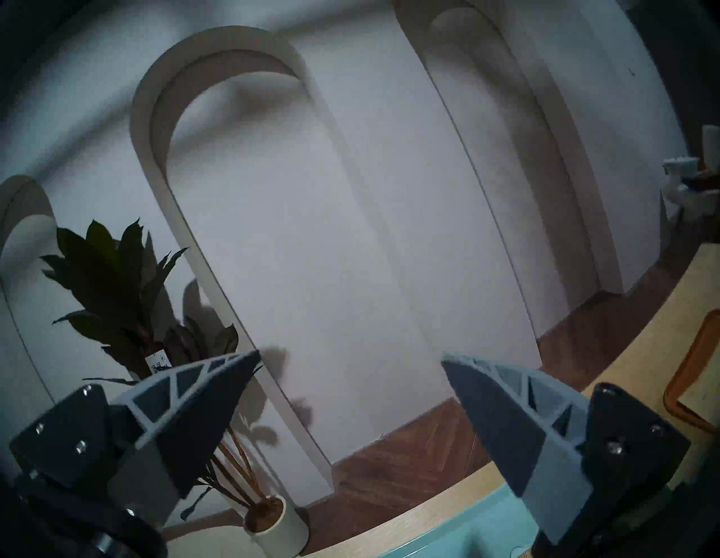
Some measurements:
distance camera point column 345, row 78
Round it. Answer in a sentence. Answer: It's roughly 1.1 m from the lens.
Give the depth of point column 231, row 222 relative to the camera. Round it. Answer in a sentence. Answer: Point column 231, row 222 sits about 1.2 m away.
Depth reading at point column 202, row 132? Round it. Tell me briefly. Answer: Roughly 1.2 m from the viewpoint.
